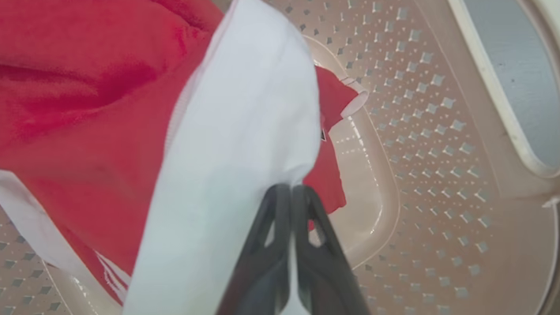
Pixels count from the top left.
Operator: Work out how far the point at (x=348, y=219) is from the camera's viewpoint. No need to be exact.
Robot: About 26 cm
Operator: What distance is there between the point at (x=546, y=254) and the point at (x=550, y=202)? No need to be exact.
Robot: About 2 cm
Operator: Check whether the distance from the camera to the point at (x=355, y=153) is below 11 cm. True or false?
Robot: False
